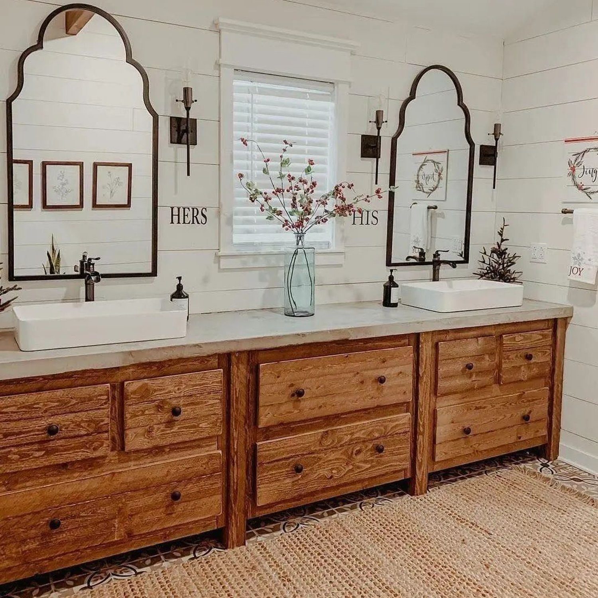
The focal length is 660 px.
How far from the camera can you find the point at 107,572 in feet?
7.70

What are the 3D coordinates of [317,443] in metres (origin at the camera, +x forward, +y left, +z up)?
(2.71, -0.07, -0.59)

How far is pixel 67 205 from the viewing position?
8.58 feet

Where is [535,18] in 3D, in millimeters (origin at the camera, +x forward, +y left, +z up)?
(3469, -1241, 1470)

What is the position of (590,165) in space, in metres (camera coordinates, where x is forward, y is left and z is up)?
(3.25, -1.43, 0.66)

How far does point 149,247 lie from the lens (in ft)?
9.18

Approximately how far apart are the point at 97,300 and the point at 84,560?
39.5 inches

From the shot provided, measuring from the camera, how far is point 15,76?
8.13ft

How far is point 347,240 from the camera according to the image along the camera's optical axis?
3.30 meters

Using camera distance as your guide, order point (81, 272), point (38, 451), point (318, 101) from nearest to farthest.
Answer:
point (38, 451) → point (81, 272) → point (318, 101)

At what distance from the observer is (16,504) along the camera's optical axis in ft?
6.97

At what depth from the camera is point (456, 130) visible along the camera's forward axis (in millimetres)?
3555

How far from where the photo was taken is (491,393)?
3.20 meters

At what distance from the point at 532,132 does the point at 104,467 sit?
2.74 meters

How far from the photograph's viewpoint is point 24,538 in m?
2.16

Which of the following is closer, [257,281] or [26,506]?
[26,506]

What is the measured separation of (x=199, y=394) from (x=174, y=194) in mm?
920

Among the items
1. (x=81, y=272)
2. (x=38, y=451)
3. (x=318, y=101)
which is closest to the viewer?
(x=38, y=451)

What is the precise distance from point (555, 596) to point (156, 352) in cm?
162

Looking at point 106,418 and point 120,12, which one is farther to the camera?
point 120,12

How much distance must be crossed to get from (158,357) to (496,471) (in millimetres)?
1891

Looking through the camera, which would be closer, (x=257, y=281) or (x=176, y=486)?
(x=176, y=486)

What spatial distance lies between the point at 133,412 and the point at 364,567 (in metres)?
1.01
